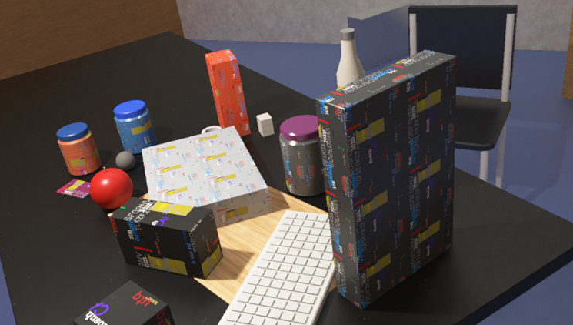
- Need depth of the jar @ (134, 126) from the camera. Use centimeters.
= 125.8
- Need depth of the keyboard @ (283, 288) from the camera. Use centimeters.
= 80.7
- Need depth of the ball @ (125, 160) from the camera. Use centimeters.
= 120.9
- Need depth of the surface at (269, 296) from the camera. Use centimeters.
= 79.8
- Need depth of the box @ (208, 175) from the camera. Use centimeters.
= 104.9
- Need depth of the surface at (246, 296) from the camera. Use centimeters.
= 80.1
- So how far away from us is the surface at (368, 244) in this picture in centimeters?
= 73.4
